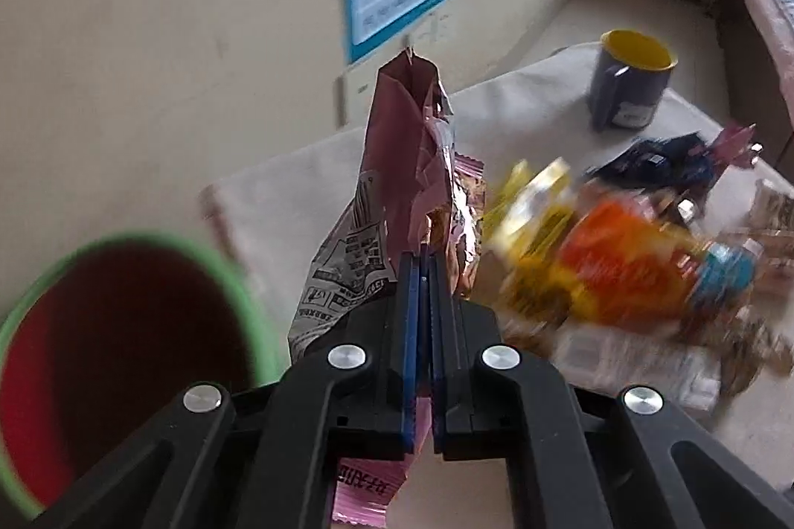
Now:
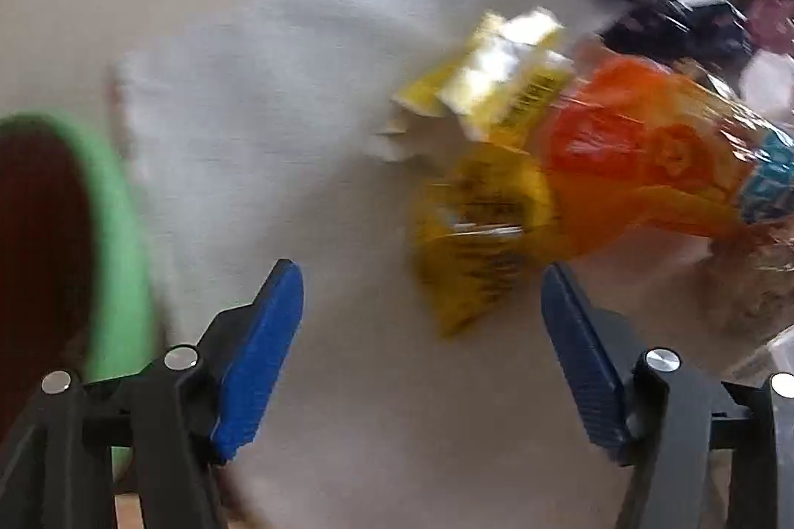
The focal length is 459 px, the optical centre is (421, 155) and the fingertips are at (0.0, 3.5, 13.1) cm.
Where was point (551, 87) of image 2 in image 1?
[563, 223]
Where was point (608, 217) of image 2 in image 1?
[605, 316]
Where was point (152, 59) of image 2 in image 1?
[245, 190]
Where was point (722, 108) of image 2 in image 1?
[677, 241]
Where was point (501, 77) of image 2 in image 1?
[528, 217]
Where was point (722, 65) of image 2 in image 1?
[691, 188]
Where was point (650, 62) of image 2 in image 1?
[630, 202]
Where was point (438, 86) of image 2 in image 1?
[489, 232]
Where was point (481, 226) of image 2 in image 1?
[520, 325]
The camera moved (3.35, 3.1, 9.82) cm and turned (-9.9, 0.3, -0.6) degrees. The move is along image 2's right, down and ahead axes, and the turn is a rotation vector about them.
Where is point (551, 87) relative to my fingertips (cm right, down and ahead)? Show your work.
Same point in image 1: (563, 223)
Lens distortion: too large to triangulate
Depth by eye ~ 24.4 cm
Right of the camera ~ 7.2 cm
Down from the camera ~ -3.8 cm
From the fingertips = (right, down, depth) - fingertips = (7.2, -3.8, 24.4) - (0.0, 3.5, 13.1) = (7.2, -7.3, 11.3) cm
Would closing now pinch that exact spot? no
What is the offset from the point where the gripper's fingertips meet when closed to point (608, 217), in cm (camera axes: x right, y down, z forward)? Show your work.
Same point in image 1: (605, 316)
Lens distortion: too large to triangulate
Depth by eye ~ 18.4 cm
Right of the camera ~ 8.0 cm
Down from the camera ~ 2.7 cm
From the fingertips = (right, down, depth) - fingertips = (8.0, 2.7, 18.4) - (0.0, 3.5, 13.1) = (8.0, -0.8, 5.3) cm
Would closing now pinch that exact spot? no
